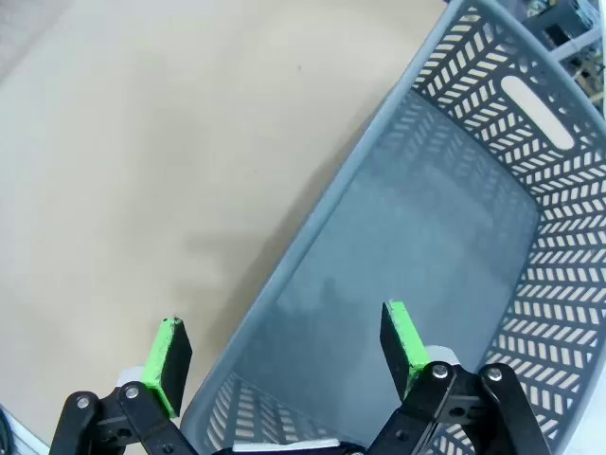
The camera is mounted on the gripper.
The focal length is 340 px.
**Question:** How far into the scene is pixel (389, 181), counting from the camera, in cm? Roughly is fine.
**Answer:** 27cm

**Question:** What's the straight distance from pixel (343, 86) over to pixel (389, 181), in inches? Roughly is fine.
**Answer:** 4in

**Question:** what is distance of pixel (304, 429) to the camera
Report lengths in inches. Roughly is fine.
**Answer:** 8in

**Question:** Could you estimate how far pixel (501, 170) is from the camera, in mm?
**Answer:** 293mm

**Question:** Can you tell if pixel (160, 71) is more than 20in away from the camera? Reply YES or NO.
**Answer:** NO

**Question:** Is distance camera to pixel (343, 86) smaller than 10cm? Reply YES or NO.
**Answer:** NO

